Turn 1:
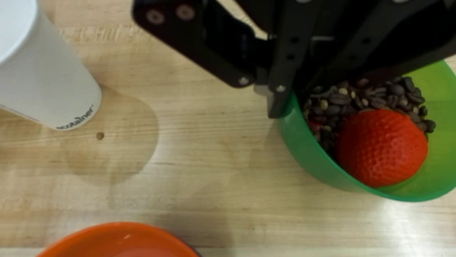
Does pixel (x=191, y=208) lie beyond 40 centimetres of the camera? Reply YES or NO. NO
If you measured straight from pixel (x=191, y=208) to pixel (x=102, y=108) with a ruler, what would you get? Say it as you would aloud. twelve centimetres
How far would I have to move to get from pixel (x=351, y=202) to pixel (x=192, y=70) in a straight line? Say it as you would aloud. seventeen centimetres
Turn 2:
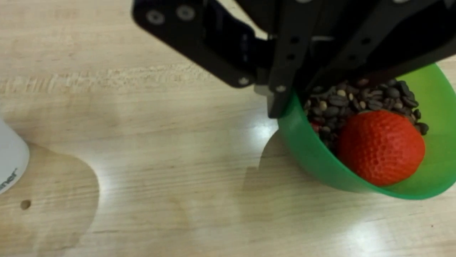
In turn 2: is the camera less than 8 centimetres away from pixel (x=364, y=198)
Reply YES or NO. NO
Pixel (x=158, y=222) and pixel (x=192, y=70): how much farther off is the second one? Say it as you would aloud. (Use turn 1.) four centimetres
